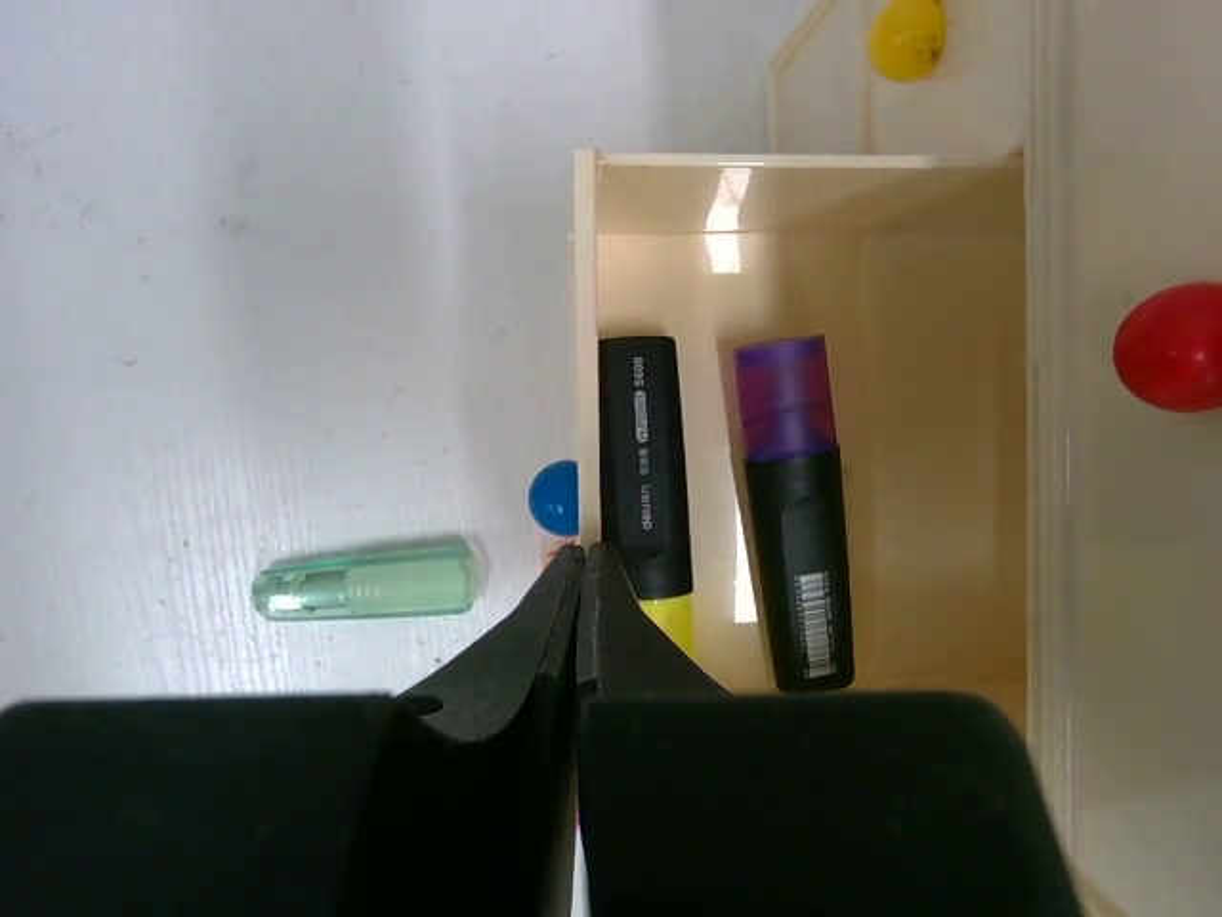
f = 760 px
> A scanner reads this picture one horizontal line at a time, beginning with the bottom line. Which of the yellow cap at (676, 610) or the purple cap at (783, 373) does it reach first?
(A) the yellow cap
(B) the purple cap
A
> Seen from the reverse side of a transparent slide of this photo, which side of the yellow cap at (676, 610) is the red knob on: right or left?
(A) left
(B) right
A
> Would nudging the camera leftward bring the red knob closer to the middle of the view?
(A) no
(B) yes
A
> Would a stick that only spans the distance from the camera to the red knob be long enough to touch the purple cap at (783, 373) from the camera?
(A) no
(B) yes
A
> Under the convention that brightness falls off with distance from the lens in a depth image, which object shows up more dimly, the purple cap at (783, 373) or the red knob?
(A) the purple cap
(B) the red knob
A
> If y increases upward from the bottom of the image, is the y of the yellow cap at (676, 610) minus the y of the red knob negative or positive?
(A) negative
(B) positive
A
